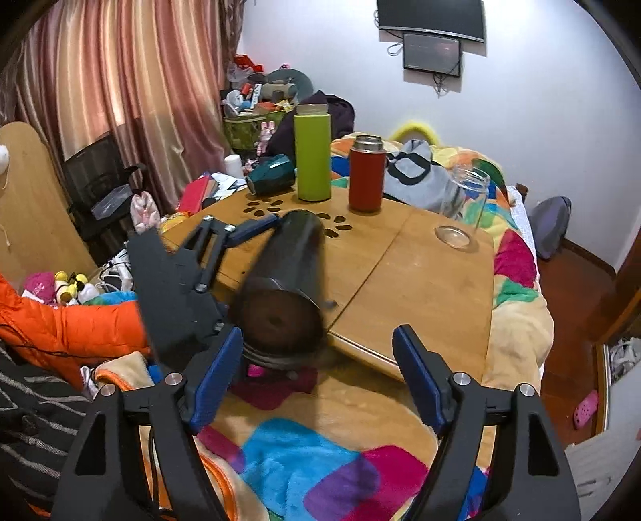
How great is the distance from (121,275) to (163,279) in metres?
0.753

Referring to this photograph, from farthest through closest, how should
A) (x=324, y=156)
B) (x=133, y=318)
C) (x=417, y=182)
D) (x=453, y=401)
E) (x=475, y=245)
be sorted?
(x=417, y=182) > (x=324, y=156) > (x=475, y=245) > (x=133, y=318) > (x=453, y=401)

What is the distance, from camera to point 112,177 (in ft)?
3.735

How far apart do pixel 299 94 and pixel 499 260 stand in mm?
1899

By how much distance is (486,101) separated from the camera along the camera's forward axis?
106.9 centimetres

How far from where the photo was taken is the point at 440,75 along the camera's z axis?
3.742 feet

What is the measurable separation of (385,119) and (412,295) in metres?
1.802

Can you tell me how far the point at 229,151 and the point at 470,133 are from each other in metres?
1.920

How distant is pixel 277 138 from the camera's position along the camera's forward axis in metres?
1.105

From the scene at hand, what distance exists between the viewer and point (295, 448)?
0.586ft

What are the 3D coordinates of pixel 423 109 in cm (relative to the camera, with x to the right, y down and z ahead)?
(77.5, -111.3, 138.2)

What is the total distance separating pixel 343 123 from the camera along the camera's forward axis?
1.052 m

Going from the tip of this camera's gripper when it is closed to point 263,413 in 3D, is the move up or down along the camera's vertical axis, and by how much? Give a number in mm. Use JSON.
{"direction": "down", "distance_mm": 103}

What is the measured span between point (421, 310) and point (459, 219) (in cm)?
16.9

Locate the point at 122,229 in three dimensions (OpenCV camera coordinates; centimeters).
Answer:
(-111.3, -21.4, 110.8)

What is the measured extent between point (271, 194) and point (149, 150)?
159.2 centimetres

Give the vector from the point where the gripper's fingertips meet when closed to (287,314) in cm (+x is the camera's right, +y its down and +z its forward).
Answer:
(-1.8, -0.7, 2.1)

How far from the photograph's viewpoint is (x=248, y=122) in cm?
166.8

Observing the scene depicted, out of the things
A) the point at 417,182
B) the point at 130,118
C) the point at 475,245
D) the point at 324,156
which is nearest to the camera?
the point at 475,245

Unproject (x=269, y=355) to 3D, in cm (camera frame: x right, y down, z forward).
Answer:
(-3.1, 6.1, 16.0)

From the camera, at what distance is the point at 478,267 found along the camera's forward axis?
0.301 metres

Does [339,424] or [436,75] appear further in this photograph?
[436,75]

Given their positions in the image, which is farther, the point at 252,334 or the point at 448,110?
the point at 448,110

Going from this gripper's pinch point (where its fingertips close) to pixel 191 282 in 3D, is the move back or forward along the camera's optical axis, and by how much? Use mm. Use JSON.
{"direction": "forward", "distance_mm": 66}

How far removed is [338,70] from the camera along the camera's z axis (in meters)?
1.484

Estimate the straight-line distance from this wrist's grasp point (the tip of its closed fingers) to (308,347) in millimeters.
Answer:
34
